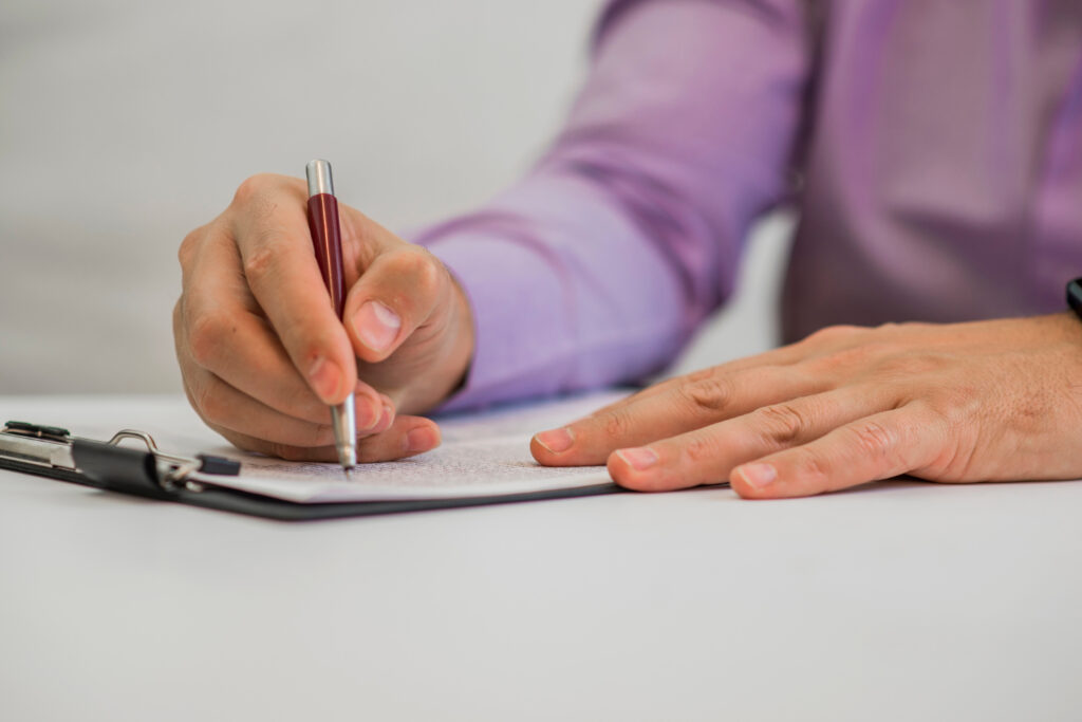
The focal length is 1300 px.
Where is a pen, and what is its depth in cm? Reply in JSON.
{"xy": [334, 288], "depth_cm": 53.1}
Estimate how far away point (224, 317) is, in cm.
52.6
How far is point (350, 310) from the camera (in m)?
0.52
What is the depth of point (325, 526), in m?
0.47
